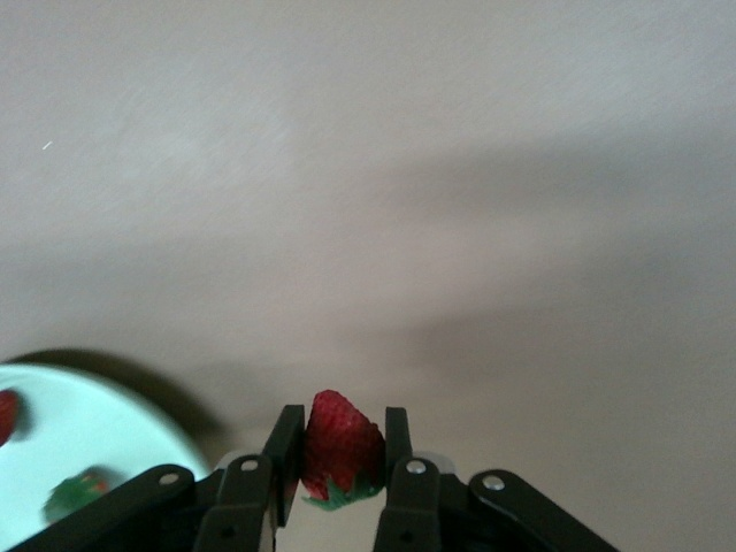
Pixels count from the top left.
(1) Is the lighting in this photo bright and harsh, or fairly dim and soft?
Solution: The lighting is fairly dim and soft, with blurry shadows across the surface.
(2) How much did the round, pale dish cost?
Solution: The photo can't tell us what the dish cost.
(3) nearer the camera? the strawberry at (338,452) or the spot at pixel (390,219)
Solution: Looking at the strawberry at (338,452) and the spot at pixel (390,219), the camera sits closer to the strawberry at (338,452).
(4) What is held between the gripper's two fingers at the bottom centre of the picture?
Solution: It is a red strawberry with green leaves.
(5) In this image, is the spot at pixel (644,235) over 20 inches away from the camera? Yes or no?
Solution: no
